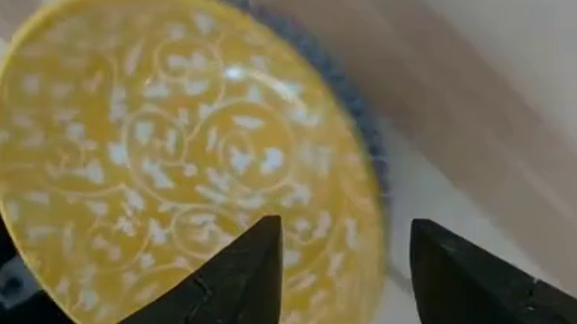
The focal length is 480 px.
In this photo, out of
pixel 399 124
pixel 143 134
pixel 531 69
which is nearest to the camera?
pixel 531 69

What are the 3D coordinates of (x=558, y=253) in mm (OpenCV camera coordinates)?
(97, 33, 170)

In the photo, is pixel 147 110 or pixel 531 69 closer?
pixel 531 69

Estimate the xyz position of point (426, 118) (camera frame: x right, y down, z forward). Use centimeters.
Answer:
(4.8, -1.5, 16.6)

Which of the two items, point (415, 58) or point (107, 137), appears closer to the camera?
point (415, 58)

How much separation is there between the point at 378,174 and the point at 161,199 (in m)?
0.09

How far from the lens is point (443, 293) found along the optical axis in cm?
8.3

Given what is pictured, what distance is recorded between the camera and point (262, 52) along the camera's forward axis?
165mm

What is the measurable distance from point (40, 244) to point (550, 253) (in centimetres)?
19.0

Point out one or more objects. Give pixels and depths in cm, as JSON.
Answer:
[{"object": "yellow patterned bowl", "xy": [180, 168], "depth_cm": 19.6}]

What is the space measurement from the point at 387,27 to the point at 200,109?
0.07 m

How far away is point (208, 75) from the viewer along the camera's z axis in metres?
0.18

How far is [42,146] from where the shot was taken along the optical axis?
18.4 cm

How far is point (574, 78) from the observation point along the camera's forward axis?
0.14 meters

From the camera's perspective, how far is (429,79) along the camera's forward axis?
0.16m

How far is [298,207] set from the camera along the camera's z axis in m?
0.18

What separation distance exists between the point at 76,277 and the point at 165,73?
0.09 meters

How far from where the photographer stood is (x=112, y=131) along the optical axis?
190 millimetres
